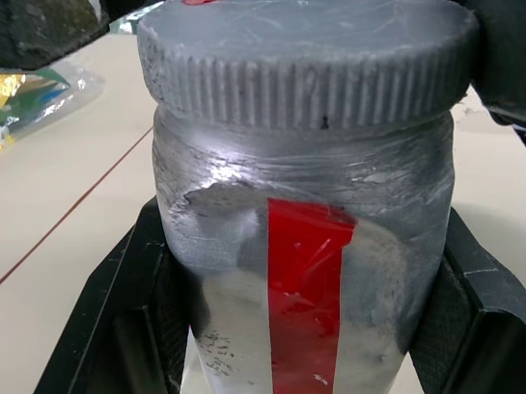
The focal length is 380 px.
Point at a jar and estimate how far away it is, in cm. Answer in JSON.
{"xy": [304, 250], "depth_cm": 5.6}
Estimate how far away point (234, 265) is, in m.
0.060
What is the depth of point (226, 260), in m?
0.060
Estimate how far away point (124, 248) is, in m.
0.068
